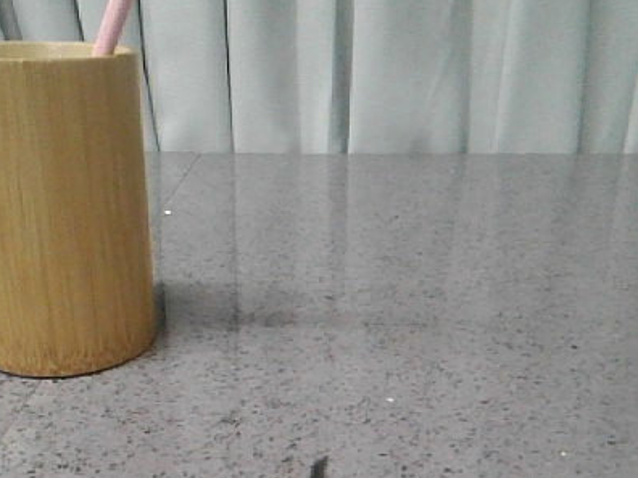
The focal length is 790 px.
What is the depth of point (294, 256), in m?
0.487
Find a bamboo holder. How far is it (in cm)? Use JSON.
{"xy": [53, 205], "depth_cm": 31.2}
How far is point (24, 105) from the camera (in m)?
0.294
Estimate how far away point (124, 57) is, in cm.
31.4
